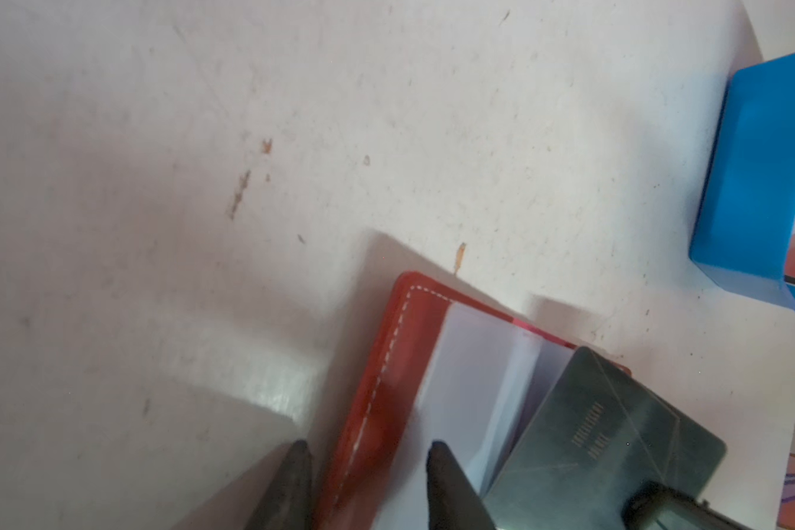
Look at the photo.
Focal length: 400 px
**Question:** how far sideways is the blue tray at 756,163 from the tool tip
a) 21 cm to the right
b) 21 cm to the left
**Answer:** a) 21 cm to the right

**Question:** I want to point straight at the blue tray at 756,163. In my camera view, up or down?
a) down
b) up
**Answer:** b) up

**Question:** From where this photo was taken, how far away is the blue tray at 756,163?
a) 15 cm
b) 21 cm
**Answer:** b) 21 cm

